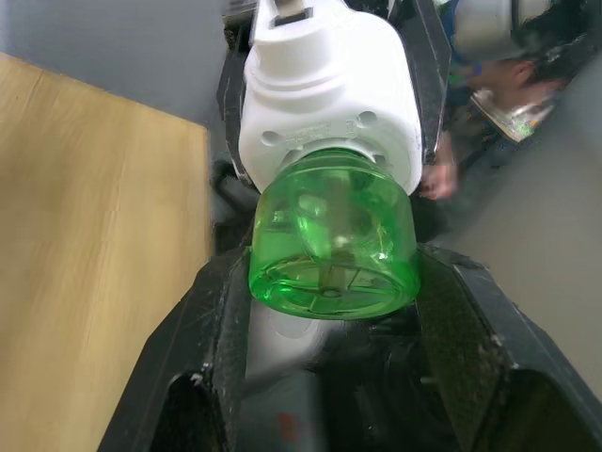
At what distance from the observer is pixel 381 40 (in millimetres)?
93

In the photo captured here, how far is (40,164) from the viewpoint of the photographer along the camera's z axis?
367 millimetres

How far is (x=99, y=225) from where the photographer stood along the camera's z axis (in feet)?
1.163

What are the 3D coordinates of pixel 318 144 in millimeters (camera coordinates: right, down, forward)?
(5, -21, 97)

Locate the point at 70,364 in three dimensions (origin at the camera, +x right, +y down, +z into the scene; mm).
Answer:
(-167, 102, 266)

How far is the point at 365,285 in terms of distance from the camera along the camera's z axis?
0.088m

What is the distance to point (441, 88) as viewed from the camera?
106mm

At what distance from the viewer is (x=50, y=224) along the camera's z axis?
0.329 meters

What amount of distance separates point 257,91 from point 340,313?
0.202 ft

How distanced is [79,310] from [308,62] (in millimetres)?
294

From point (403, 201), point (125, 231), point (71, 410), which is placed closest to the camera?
point (403, 201)

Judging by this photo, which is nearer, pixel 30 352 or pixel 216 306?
pixel 216 306

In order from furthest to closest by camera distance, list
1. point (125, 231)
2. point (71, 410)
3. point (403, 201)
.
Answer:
point (125, 231)
point (71, 410)
point (403, 201)

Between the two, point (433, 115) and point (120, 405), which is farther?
point (433, 115)

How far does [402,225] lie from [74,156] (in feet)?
1.357

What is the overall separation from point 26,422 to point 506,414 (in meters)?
0.288

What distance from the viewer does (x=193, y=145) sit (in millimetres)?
516

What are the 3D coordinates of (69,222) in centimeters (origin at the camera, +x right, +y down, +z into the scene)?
(-21.4, -0.2, 34.0)

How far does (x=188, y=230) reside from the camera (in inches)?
16.02

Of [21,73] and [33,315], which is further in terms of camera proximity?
[21,73]

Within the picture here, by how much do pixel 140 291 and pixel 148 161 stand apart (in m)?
0.185

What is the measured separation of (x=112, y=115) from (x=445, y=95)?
47.6 centimetres

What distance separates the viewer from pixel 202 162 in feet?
1.645
